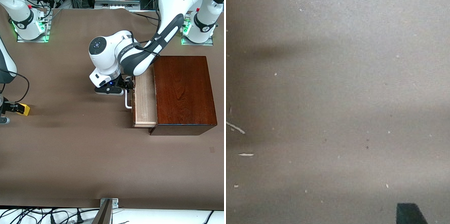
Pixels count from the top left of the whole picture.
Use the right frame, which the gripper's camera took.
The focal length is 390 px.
At what distance from the camera does the spot at pixel <386, 46> appear? Round it.
=> about 25 centimeters
Depth to the spot at pixel <323, 204>, please. Round it.
=> about 28 centimeters
Report the depth value at the spot at pixel <370, 87>. Round it.
=> about 26 centimeters
Next, the distance between the spot at pixel <314, 94> and the spot at pixel <370, 87>. Round it.
=> about 4 centimeters
